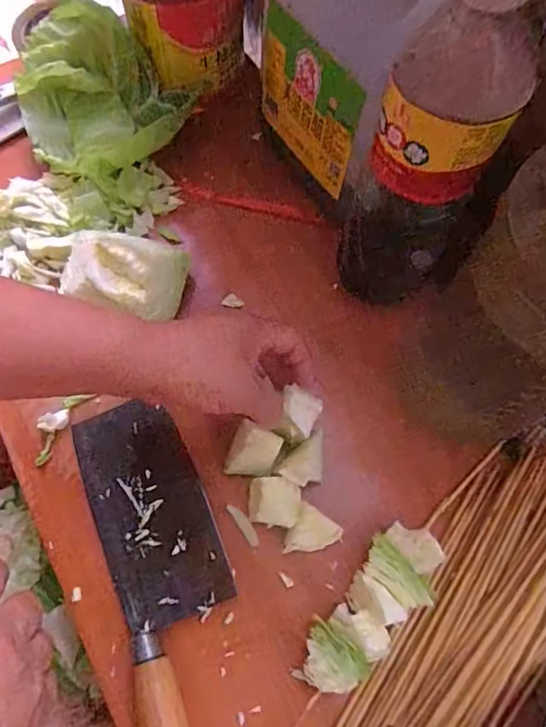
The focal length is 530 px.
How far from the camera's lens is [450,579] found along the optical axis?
1.275ft

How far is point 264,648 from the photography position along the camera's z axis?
0.37 m

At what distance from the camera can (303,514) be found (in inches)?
15.24

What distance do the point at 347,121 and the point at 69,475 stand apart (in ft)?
1.15

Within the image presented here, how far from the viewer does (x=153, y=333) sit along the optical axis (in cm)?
31.3

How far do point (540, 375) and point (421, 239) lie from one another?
0.474 ft

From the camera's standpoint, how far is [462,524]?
403 millimetres

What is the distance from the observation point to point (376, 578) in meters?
0.37

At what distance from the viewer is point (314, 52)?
39.7cm

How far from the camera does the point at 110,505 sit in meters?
0.40

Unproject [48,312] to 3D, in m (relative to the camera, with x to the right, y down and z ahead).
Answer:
(-0.123, -0.028, 0.276)

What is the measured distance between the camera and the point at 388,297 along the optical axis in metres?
0.47

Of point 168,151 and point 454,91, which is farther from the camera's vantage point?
point 168,151

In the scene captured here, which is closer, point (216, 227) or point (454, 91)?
point (454, 91)

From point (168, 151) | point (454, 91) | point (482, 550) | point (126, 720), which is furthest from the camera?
point (168, 151)

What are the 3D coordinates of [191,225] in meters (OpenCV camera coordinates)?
(-0.079, -0.133, 0.501)

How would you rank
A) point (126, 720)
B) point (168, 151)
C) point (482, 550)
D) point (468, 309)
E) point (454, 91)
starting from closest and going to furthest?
1. point (454, 91)
2. point (126, 720)
3. point (482, 550)
4. point (468, 309)
5. point (168, 151)

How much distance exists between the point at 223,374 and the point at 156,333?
4.8cm

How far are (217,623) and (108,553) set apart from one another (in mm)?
95

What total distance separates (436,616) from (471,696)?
0.05 meters

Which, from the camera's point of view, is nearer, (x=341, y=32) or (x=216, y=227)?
(x=341, y=32)

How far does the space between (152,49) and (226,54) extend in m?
0.07

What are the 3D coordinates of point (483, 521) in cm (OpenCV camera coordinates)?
(15.3, 11.6, 40.1)
